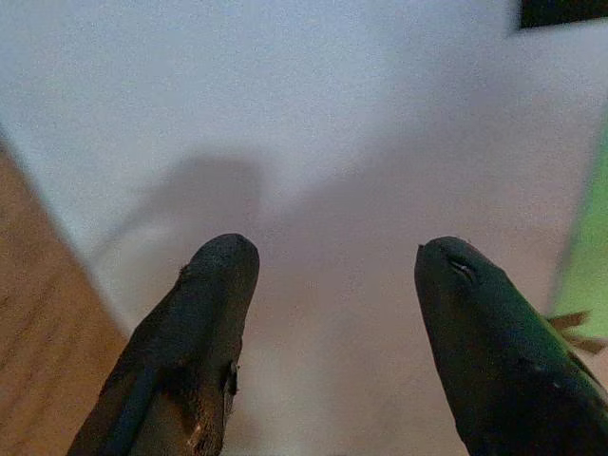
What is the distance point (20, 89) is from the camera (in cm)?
15.1

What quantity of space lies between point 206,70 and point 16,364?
0.140 m

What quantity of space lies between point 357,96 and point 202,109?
0.220 feet

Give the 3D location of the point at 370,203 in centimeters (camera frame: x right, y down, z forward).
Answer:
(3.3, -1.3, 19.6)

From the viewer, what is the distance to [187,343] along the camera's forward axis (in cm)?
6.0

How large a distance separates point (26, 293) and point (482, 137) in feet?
0.711

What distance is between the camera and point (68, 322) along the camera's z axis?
0.186 meters

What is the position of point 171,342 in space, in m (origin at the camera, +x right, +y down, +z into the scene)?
(-0.021, 0.018, 0.061)

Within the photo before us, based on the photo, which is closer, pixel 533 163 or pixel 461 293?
pixel 461 293

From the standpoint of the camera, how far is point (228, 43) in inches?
6.00

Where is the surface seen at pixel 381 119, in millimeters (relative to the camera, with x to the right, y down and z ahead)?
(34, -50, 174)

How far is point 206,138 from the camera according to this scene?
0.171 metres

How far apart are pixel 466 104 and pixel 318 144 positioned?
6.9 centimetres

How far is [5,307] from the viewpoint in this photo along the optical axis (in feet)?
0.504

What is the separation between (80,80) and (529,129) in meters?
0.199

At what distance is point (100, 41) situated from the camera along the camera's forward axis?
0.481 ft

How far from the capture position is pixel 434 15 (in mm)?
151

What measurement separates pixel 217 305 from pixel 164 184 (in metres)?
0.126

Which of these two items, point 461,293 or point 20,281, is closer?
point 461,293

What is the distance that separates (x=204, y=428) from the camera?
64mm

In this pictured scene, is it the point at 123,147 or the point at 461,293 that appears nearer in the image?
the point at 461,293
